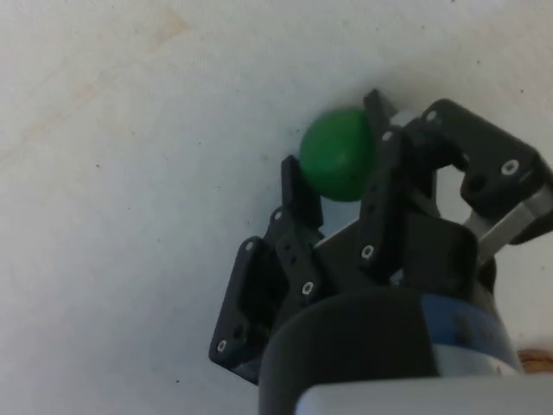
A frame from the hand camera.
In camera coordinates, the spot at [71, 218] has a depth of 30 centimetres.
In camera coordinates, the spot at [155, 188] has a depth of 29 centimetres.
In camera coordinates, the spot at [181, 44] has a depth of 23 centimetres.
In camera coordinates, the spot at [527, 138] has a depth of 26 centimetres.
